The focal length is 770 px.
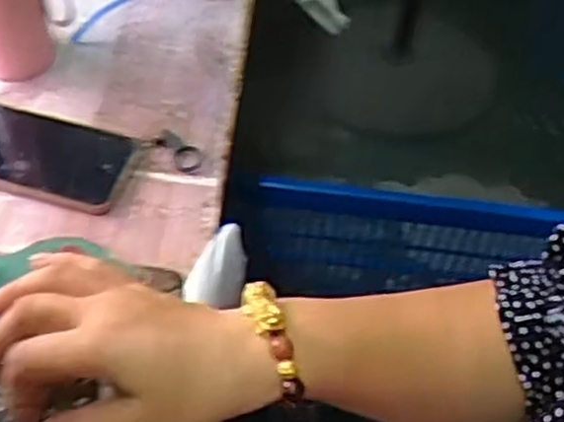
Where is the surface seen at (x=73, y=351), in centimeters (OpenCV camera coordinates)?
(-9.8, 6.6, 35.7)

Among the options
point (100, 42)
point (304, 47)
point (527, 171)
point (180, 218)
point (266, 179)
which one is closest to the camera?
point (180, 218)

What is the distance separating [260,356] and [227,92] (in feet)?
1.110

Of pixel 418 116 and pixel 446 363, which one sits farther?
pixel 418 116

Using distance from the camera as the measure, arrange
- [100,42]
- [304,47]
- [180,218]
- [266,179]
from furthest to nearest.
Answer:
[304,47] → [266,179] → [100,42] → [180,218]

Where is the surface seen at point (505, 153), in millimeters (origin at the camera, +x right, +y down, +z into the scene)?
(514, -133, 1789)

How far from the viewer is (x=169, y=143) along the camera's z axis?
0.614m

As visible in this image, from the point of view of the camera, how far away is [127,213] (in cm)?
56.6

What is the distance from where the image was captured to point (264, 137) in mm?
1622

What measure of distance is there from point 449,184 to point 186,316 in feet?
4.379

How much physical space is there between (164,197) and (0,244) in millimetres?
124

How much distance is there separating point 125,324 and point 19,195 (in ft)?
0.806

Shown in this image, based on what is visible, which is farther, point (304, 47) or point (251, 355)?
point (304, 47)

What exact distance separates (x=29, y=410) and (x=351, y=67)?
1380 mm

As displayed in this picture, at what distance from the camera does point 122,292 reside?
15.47 inches

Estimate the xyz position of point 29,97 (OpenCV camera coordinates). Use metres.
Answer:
(-0.213, -0.096, 0.636)

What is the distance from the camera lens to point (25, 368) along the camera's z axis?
361 mm

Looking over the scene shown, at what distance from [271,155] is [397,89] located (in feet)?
1.081

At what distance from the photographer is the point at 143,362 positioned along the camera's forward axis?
35.9 centimetres

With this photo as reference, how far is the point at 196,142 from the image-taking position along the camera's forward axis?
2.013ft

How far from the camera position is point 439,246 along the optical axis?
44.02 inches

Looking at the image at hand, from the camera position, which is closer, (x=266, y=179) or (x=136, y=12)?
(x=136, y=12)

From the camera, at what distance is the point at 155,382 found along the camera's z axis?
1.181ft
